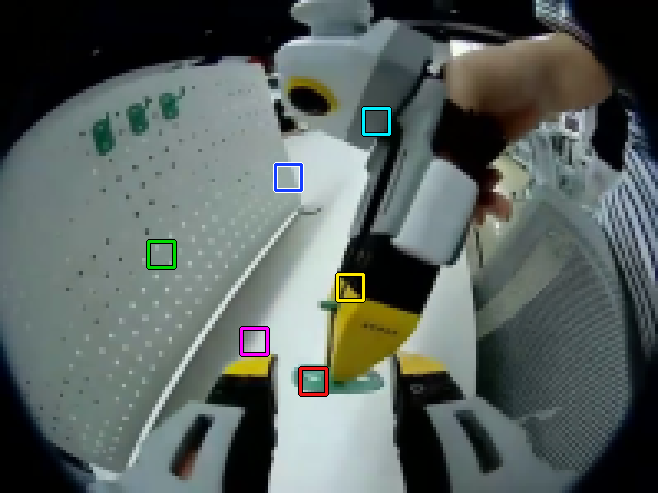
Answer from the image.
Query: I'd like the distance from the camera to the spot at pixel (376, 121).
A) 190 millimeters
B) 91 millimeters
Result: B
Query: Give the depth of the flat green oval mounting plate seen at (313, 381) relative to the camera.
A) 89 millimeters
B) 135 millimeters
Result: A
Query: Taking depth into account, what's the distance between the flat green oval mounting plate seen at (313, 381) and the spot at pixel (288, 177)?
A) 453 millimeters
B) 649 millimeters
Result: A
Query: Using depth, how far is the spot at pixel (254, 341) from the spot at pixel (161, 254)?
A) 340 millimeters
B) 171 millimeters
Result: B
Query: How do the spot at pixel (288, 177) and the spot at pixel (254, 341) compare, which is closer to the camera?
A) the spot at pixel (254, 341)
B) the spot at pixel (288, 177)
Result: A
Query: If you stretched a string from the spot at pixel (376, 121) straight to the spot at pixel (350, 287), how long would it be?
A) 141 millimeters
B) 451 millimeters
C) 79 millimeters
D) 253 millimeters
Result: C
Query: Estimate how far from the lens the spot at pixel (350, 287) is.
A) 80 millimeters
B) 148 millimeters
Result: A
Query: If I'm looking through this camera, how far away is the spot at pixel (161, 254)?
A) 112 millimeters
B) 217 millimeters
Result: B
